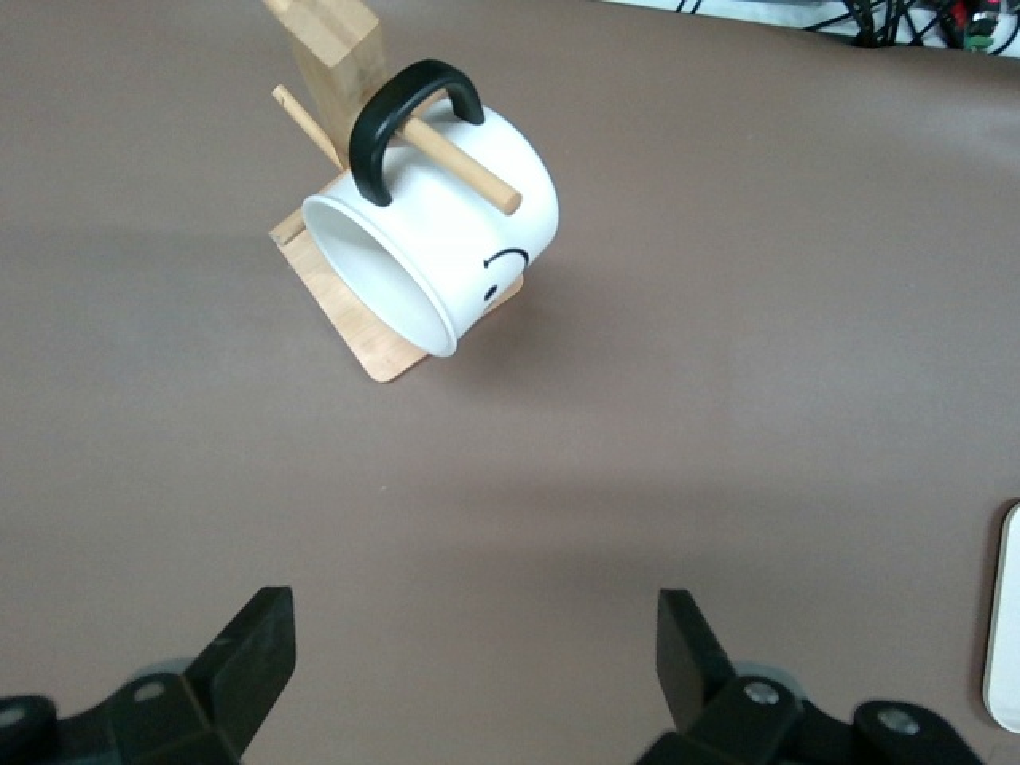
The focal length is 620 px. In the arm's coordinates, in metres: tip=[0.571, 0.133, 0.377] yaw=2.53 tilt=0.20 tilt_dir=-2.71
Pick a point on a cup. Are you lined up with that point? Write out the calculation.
Cup: pixel (439, 223)
Where the gripper would land: (462, 495)
Error right in the image ~ -0.012 m
Error up in the image ~ 0.138 m
Image right, in the arm's axes = (cos(yaw), sin(yaw)) = (cos(2.53), sin(2.53)) = (-0.819, 0.574)
Image up, in the arm's axes = (-sin(yaw), cos(yaw)) = (-0.574, -0.819)
Move = error right * image right + error up * image up = -0.012 * (-0.819, 0.574) + 0.138 * (-0.574, -0.819) = (-0.069, -0.120) m
New position = tip + move = (0.571, 0.133) + (-0.069, -0.120) = (0.502, 0.013) m
Distance to move = sqrt((-0.069)**2 + (-0.120)**2) = 0.138 m
Lined up (within 0.02 m)? 0.138 >= 0.02, so no
